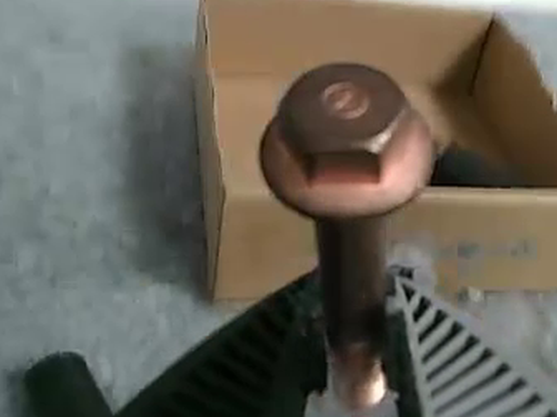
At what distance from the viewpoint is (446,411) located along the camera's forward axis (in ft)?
0.301

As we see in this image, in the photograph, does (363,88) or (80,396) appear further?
(80,396)

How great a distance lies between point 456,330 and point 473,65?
30.3 centimetres

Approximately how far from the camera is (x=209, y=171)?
0.283 meters

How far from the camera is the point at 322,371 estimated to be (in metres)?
0.119

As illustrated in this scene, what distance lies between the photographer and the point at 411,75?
38.4 cm

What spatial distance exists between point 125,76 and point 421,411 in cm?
30.5

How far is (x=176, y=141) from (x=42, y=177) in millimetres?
58

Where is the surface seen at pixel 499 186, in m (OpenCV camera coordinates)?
(0.094, -0.009, 0.310)

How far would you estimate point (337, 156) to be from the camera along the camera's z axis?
0.087m

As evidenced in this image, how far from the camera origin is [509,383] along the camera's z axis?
9.4 centimetres

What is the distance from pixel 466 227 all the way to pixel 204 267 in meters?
0.096

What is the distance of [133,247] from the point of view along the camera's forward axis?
0.935ft

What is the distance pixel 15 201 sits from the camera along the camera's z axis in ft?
0.972

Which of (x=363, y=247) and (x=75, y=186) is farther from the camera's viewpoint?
(x=75, y=186)

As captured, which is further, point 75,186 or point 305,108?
point 75,186

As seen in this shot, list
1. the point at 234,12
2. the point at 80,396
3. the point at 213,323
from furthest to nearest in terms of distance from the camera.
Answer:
1. the point at 234,12
2. the point at 213,323
3. the point at 80,396

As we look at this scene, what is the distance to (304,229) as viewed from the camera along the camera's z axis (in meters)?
0.248

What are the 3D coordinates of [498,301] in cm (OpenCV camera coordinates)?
(8.4, 3.6, 28.3)

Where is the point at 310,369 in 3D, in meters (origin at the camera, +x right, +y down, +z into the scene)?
(0.005, 0.025, 0.115)

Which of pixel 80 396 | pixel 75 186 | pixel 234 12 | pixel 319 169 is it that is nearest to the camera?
pixel 319 169

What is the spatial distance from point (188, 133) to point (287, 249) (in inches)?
4.32

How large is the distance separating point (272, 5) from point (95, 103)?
3.62 inches
